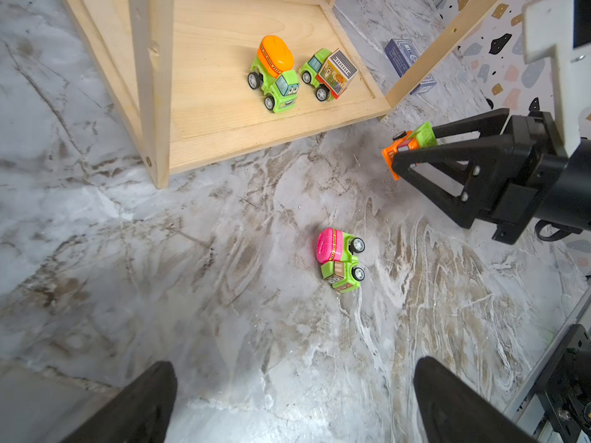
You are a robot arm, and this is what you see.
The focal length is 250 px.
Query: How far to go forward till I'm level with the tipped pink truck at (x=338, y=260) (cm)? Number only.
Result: 11.5
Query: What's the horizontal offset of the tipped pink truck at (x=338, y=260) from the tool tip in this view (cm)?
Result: 3.8 right
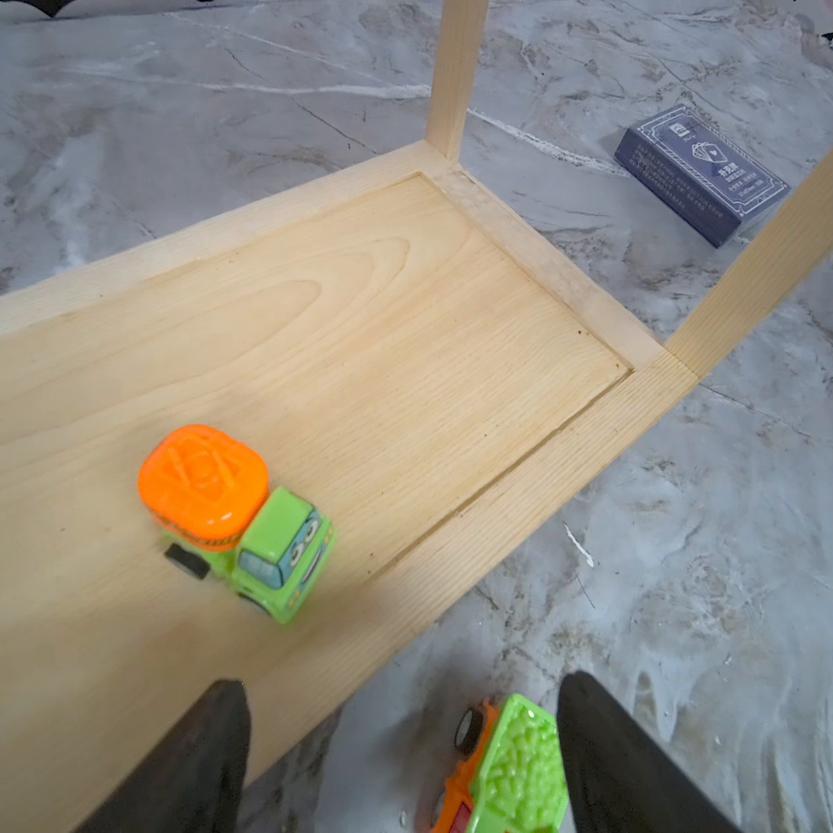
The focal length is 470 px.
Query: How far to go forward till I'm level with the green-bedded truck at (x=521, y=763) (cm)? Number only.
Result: 1.6
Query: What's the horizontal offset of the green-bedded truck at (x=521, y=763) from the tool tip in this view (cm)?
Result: 3.3 right
